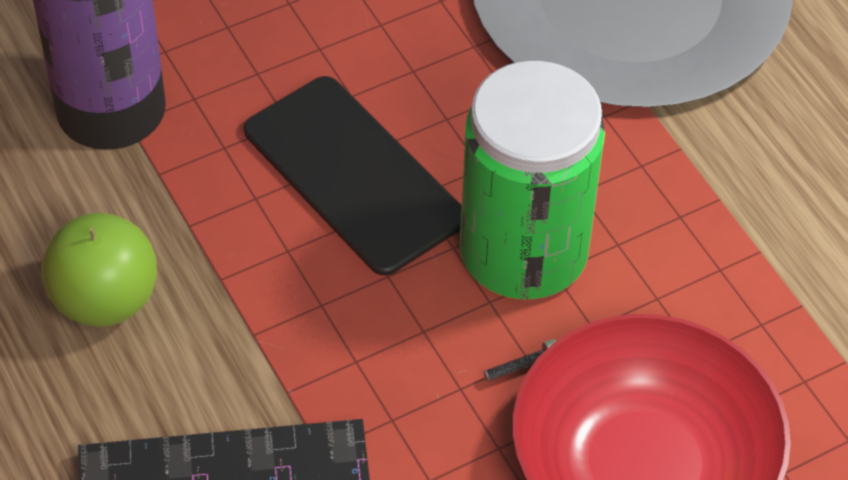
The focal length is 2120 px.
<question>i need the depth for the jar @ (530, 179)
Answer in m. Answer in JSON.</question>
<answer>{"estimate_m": 1.27}</answer>
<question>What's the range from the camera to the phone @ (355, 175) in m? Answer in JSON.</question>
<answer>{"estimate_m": 1.42}</answer>
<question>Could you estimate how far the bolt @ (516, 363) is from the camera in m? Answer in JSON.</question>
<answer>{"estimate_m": 1.34}</answer>
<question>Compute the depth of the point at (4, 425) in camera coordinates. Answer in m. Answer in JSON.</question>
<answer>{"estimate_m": 1.32}</answer>
